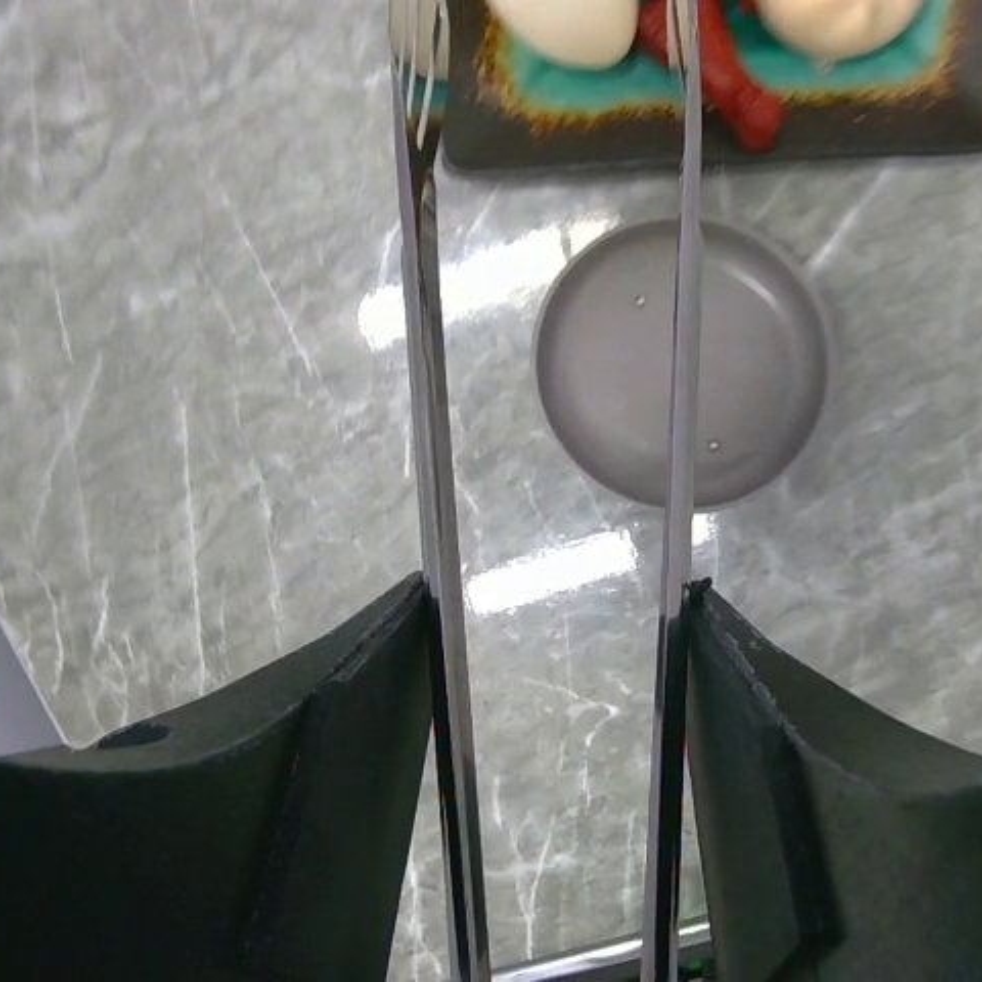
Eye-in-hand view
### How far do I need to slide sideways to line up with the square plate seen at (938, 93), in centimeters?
Just about 12.7 cm to the right.

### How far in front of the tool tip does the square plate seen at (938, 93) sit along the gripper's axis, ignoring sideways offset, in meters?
0.212 m ahead.

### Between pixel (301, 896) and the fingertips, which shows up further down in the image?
In the image, pixel (301, 896) appears further down.

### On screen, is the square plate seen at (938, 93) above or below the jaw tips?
In the picture, the square plate seen at (938, 93) is above the jaw tips.

